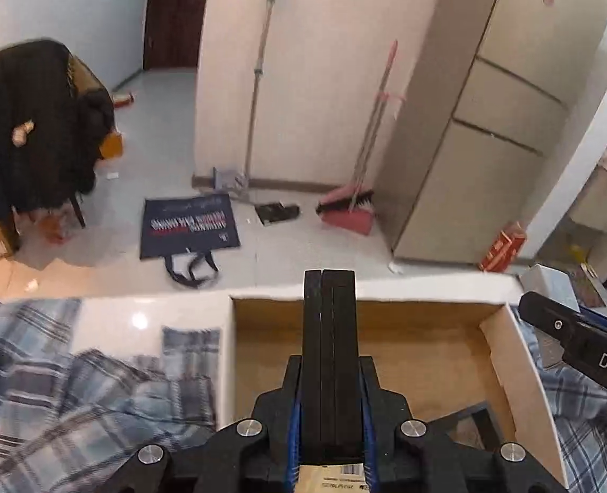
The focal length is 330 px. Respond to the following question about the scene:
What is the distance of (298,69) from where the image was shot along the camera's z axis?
126.5 cm

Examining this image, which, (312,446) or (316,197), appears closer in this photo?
(312,446)

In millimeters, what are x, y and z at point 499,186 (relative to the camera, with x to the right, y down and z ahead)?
(813, -274, 1186)

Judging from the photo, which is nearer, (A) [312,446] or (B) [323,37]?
(A) [312,446]

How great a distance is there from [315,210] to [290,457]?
1473 millimetres

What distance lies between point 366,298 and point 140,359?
0.17 m

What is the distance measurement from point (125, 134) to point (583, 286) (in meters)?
3.41

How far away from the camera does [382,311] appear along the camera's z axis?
23.9 cm

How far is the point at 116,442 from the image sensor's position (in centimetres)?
14.7

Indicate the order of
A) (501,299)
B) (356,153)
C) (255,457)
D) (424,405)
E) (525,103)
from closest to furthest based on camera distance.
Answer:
(255,457)
(424,405)
(501,299)
(525,103)
(356,153)

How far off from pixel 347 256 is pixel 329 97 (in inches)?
28.64

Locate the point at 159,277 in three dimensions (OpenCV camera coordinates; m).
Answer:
(-0.554, 0.107, 1.171)

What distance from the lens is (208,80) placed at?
1.26m

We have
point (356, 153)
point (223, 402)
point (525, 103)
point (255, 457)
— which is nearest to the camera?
point (255, 457)

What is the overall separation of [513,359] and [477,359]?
0.03 m

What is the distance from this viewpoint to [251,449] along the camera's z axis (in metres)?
0.07

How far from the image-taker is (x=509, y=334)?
9.36 inches

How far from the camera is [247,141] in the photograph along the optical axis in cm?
145.0

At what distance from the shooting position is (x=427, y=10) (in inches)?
42.47

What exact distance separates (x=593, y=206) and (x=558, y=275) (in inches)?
75.70

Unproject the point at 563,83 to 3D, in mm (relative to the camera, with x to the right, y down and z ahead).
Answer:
(953, -663, 828)

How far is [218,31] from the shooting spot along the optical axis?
44.00 inches
